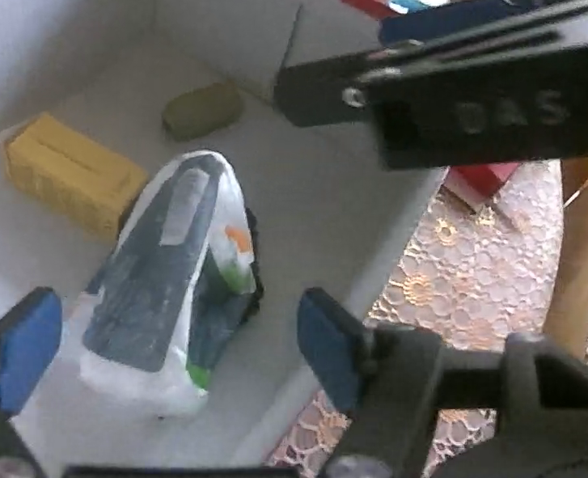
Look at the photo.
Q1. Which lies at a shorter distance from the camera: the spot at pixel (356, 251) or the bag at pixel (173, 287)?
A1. bag at pixel (173, 287)

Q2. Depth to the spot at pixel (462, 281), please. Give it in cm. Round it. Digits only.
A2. 35

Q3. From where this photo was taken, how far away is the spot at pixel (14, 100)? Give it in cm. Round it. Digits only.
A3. 30

